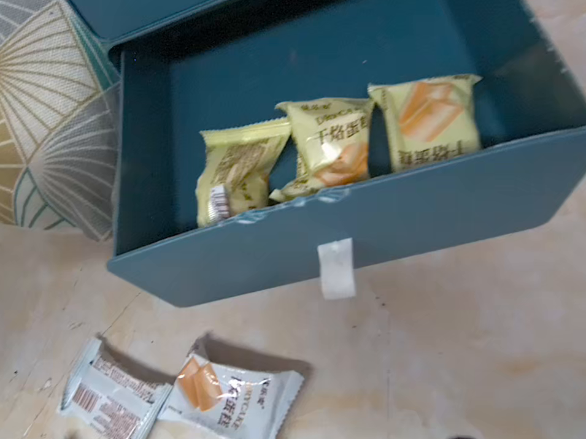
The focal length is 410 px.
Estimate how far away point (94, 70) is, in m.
0.298
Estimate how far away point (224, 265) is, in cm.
18.5
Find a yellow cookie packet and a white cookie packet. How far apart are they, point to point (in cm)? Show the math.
Yellow cookie packet: at (331, 122), depth ≈ 21.0 cm
White cookie packet: at (233, 401), depth ≈ 25.8 cm
Gap across the image ≈ 15.8 cm
Depth gap = 25.8 − 21.0 = 4.8 cm
Distance = √(gap across the image² + depth gap²) = √(15.8² + 4.8²) = 16.5 cm
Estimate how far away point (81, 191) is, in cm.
26.6
